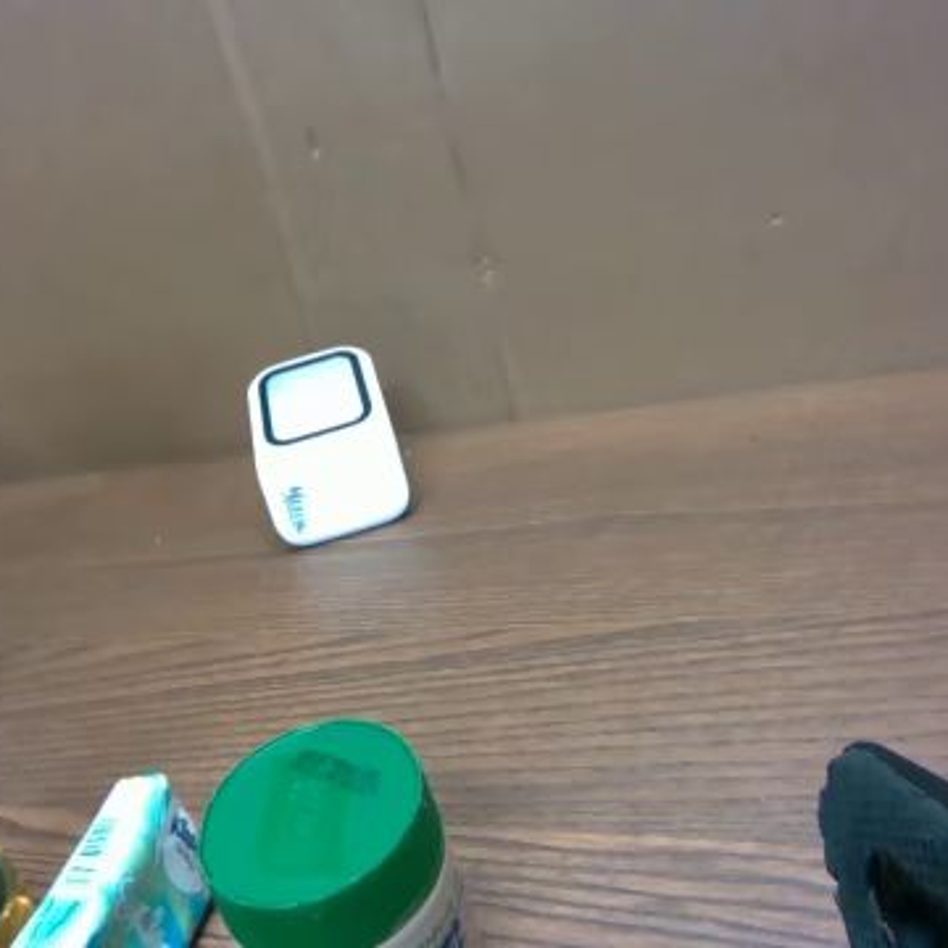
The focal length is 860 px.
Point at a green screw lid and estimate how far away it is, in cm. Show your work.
Pixel: (322, 825)
Opposite edges: (213, 884), (432, 801)
Apparent span = √((432 - 213)² + (884 - 801)²) = 234 px
True span ≈ 6.1 cm
Distance = focal length × true span / apparent span = 860 × 6.1 / 234 = 22.4 cm
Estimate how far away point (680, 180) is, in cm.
54.3
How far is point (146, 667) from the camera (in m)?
0.475
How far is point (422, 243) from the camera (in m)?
0.608
